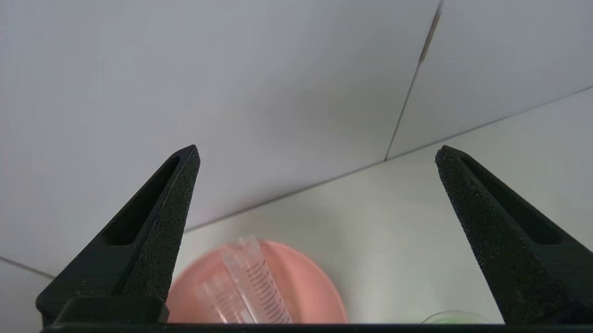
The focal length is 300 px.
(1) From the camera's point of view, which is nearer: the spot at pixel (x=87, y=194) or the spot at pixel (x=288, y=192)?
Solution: the spot at pixel (x=87, y=194)
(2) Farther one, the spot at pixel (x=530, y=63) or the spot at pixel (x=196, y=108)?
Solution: the spot at pixel (x=530, y=63)
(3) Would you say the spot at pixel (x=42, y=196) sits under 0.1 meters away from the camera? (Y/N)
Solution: N
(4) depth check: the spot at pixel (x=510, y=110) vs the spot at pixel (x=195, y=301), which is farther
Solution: the spot at pixel (x=510, y=110)
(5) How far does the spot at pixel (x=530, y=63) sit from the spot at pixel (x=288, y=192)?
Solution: ~0.314 meters
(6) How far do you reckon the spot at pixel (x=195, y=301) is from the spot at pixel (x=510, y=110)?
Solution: ~0.461 meters
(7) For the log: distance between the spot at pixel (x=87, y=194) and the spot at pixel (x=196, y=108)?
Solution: ~0.120 meters
